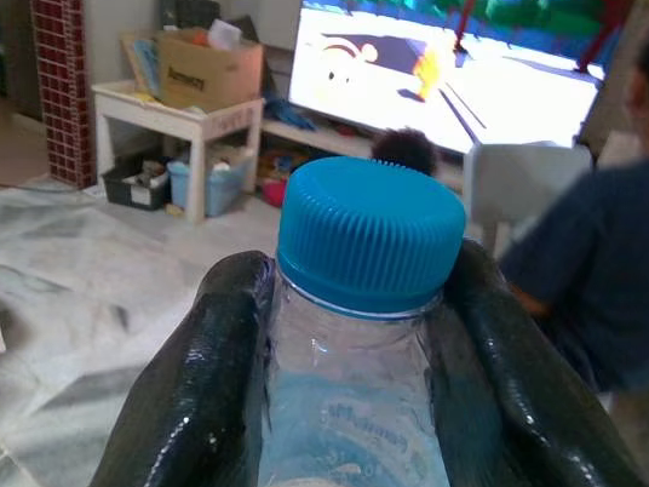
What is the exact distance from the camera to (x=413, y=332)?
79mm

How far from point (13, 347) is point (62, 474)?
0.378 meters

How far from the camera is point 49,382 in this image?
3.423ft

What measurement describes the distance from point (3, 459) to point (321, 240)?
1087 mm

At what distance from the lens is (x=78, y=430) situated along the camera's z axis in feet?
3.145

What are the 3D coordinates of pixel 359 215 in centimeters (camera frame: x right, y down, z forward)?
(0.5, -0.4, 6.8)

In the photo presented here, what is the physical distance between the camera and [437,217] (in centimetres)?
7.2

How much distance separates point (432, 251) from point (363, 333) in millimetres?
17

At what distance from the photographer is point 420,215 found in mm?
71

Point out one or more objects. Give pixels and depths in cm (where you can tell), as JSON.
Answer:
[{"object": "blue cap", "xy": [372, 231], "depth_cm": 6.7}, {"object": "clear water bottle", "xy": [360, 448]}]

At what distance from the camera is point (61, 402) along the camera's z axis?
1.005m

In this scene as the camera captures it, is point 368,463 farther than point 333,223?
Yes

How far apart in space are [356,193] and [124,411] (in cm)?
4.4

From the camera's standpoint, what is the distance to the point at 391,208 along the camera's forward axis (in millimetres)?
70

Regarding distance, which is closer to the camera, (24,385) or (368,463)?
(368,463)

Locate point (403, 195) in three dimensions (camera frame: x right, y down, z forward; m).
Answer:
(0.012, -0.007, 0.076)

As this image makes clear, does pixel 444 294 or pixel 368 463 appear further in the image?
pixel 368 463

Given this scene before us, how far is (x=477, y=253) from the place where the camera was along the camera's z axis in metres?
0.087
